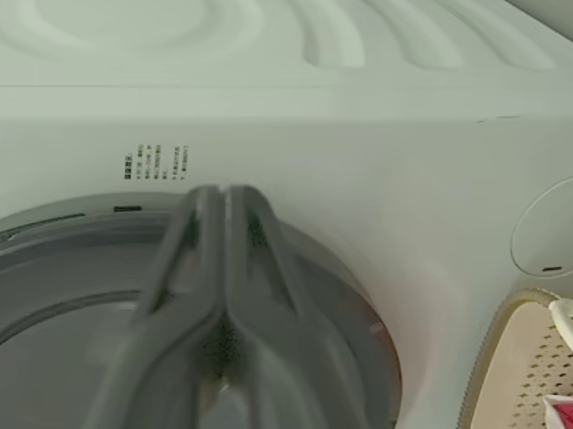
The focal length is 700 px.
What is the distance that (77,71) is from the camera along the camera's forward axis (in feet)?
1.742

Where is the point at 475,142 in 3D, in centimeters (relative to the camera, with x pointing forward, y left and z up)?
(55.4, -14.0, 5.5)

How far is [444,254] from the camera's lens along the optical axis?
0.608 meters

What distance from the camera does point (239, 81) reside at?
54.5 cm

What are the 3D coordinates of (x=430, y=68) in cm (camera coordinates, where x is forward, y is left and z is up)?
(60.7, -11.7, 12.4)

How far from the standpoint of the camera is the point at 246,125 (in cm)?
50.3

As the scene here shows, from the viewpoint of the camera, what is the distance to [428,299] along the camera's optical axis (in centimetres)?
62.9

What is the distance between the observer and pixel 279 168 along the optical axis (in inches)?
20.82

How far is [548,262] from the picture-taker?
2.097 feet

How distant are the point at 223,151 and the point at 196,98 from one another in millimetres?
45

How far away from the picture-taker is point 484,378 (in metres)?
0.661

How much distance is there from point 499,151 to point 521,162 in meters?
0.024

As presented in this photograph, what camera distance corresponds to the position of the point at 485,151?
0.562 m

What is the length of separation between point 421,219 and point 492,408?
20.9 centimetres

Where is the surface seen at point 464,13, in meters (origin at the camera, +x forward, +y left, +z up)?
(0.748, -0.179, 0.210)

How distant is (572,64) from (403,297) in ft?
0.833
